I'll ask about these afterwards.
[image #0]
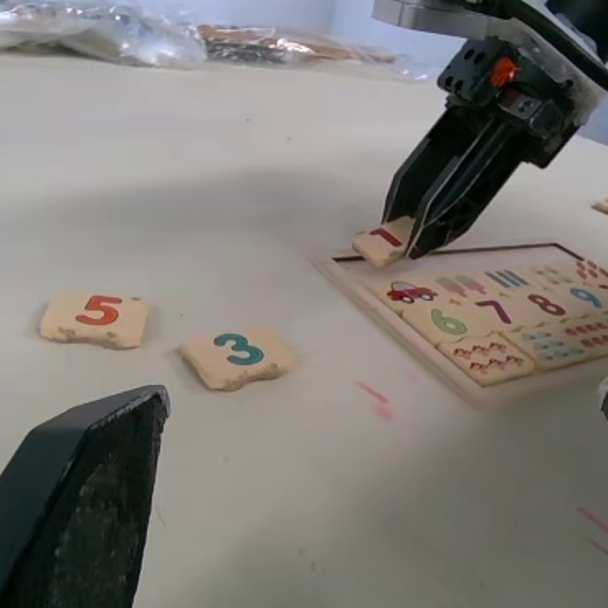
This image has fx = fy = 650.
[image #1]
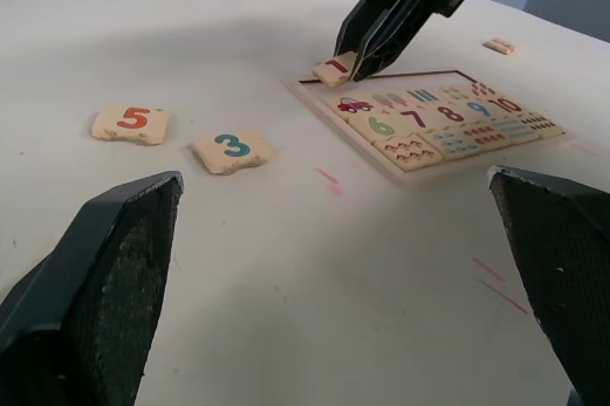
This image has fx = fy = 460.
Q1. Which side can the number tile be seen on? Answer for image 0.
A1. Left.

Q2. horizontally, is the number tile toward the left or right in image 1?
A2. Left.

